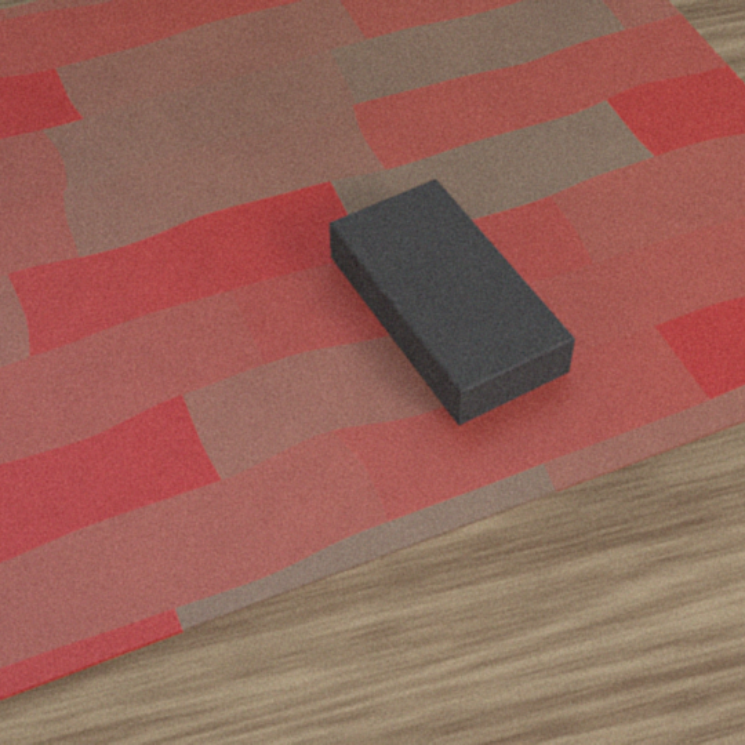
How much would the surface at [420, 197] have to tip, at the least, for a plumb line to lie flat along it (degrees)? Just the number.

90

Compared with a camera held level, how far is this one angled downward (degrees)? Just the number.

52

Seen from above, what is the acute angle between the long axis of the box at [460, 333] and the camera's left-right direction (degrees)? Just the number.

60

